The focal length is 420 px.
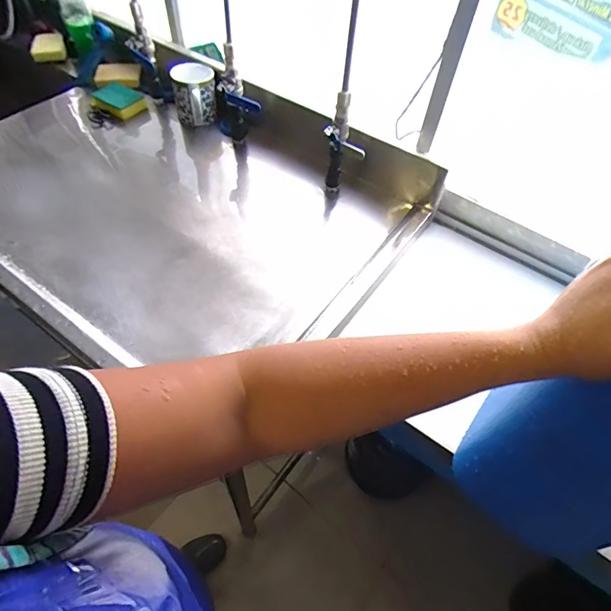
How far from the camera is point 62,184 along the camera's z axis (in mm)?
807

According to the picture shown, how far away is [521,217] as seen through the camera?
0.773 meters

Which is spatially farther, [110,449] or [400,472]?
[400,472]

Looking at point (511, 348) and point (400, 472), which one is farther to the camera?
point (400, 472)

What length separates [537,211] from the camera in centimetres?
76.0

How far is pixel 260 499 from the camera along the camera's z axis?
1091mm

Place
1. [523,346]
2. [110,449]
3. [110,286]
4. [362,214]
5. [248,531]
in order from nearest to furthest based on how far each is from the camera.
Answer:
[110,449] < [523,346] < [110,286] < [362,214] < [248,531]

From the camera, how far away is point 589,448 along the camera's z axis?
361mm

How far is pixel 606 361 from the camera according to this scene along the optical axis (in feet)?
0.858

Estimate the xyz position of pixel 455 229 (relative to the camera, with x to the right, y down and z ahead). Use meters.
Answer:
(0.294, -0.150, 0.829)

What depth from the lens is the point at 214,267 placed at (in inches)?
26.68

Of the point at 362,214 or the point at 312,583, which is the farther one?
the point at 312,583

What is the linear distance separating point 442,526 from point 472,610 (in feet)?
0.642

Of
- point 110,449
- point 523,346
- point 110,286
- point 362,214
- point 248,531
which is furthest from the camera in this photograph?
point 248,531

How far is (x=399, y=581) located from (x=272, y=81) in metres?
1.238

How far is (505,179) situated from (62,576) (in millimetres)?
805

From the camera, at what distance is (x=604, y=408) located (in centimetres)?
32.1

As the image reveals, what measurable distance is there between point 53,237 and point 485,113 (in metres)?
0.737

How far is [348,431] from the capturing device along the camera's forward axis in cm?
30.2

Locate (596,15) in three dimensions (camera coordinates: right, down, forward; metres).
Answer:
(0.360, -0.359, 0.522)

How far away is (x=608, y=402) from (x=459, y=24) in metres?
0.561

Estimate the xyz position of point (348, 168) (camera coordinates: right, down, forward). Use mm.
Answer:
(83, -262, 807)

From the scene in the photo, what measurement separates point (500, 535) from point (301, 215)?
3.188 ft
